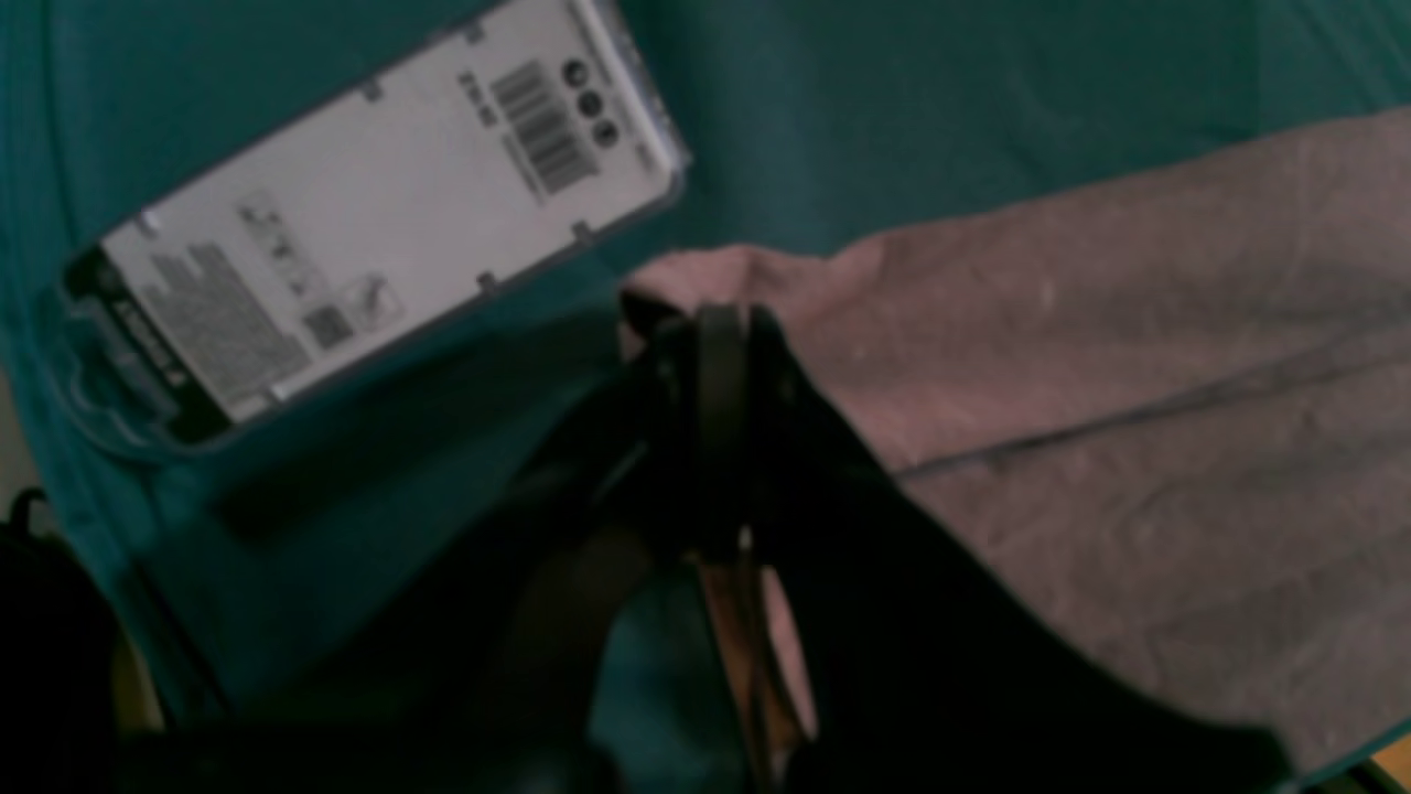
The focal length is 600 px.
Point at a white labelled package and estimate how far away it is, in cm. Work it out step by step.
Pixel: (386, 211)
Edge pixels: (105, 354), (646, 70)
Apparent size = √((646 − 105)² + (354 − 70)²) = 611 px
Real size ≈ 12.4 cm
Depth = focal length × real size / apparent size = 600 × 12.4 / 611 = 12.2 cm
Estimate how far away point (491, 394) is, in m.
0.144
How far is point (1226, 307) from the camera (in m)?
0.160
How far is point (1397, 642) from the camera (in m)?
0.186
